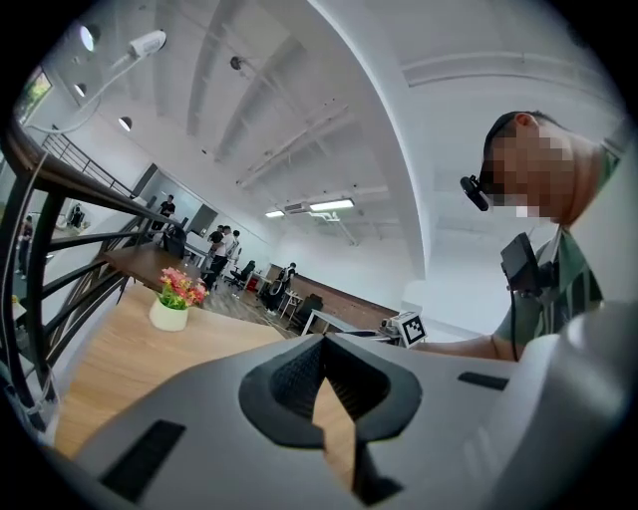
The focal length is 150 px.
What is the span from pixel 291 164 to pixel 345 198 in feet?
5.450

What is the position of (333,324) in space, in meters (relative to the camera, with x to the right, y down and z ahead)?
(0.221, 1.238, 2.669)

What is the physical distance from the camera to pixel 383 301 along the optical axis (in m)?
3.028

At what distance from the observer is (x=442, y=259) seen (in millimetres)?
2578

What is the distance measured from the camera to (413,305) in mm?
2446

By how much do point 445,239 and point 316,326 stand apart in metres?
3.689

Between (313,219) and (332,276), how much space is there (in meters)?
1.905

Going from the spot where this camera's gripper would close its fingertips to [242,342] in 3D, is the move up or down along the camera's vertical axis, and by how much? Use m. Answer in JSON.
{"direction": "down", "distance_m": 0.305}

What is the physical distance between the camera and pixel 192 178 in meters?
4.085

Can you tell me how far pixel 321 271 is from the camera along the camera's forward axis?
14.652ft

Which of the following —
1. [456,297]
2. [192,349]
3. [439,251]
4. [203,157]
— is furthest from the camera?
[203,157]

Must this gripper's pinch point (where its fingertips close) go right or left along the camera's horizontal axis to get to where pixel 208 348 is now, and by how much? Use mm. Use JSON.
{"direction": "left", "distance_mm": 379}

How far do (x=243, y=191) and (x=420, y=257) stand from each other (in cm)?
624.6

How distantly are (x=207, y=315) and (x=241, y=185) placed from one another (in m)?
5.892

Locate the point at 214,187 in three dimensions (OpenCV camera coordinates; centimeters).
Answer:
(-401.5, -265.6, 466.5)

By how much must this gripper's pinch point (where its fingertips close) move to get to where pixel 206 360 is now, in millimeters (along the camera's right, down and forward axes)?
(-344, 246, 216)

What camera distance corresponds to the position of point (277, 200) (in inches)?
199.24

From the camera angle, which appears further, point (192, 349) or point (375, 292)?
point (375, 292)

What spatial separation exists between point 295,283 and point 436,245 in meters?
4.186

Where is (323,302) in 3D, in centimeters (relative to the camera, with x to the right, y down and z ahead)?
(5.1, 121.6, 402.6)

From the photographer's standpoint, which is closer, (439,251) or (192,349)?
(192,349)

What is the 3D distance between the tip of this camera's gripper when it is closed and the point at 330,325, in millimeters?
3844

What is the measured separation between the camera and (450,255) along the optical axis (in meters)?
2.501

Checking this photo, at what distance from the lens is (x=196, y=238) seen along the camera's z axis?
2.662m

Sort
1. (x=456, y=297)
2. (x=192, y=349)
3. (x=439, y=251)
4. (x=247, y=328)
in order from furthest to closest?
(x=439, y=251), (x=456, y=297), (x=247, y=328), (x=192, y=349)

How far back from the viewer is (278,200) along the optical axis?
504.1 cm

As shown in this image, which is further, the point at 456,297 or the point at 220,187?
the point at 220,187
